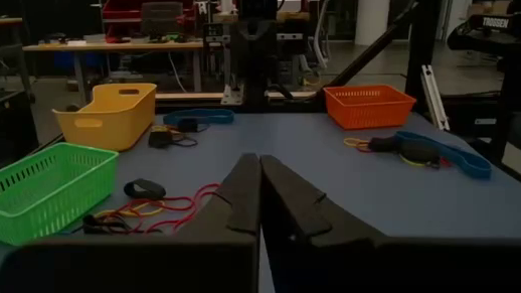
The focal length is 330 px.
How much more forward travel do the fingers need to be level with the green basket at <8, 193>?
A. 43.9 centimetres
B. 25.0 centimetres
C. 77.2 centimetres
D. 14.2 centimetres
B

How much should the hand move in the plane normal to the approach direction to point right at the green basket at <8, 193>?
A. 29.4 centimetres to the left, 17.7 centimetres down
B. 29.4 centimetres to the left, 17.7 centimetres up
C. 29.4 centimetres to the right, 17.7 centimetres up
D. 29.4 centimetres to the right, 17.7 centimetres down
A

